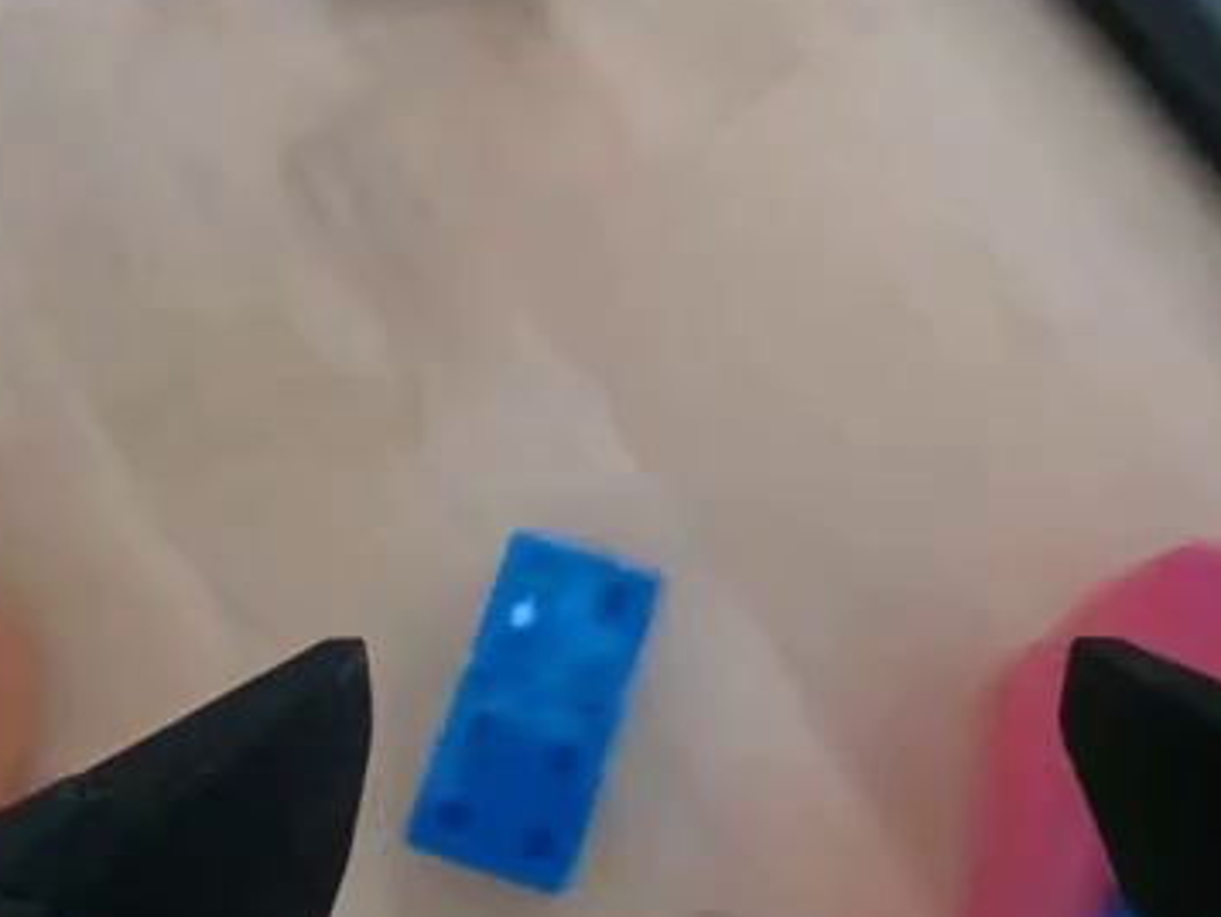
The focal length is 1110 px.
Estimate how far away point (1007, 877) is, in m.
0.217
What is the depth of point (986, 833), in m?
0.223
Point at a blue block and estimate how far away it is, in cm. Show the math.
Location: (542, 696)
Edge pixels: (484, 872), (590, 553)
Size in the image = √((590 - 484)² + (872 - 553)²) = 336 px
Real size ≈ 6.3 cm
Distance = focal length × real size / size in the image = 1110 × 6.3 / 336 = 20.8 cm
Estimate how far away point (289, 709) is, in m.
0.086
